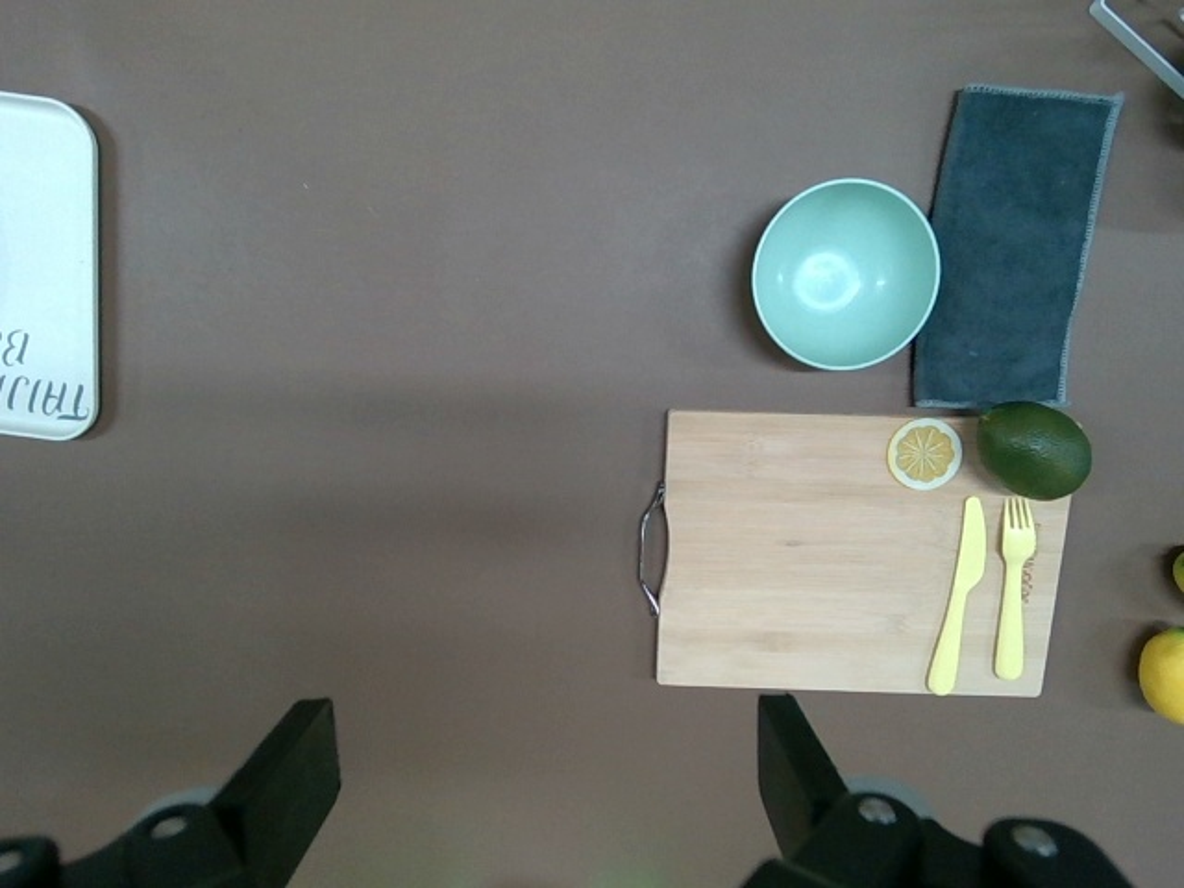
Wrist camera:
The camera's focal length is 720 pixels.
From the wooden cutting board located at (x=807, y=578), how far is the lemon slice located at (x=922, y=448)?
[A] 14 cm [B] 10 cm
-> [A]
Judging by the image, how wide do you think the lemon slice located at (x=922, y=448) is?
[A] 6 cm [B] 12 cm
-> [A]
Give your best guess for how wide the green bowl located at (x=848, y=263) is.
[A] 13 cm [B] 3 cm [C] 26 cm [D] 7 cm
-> [A]
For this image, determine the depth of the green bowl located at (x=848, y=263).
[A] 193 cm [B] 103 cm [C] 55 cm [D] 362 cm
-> [C]
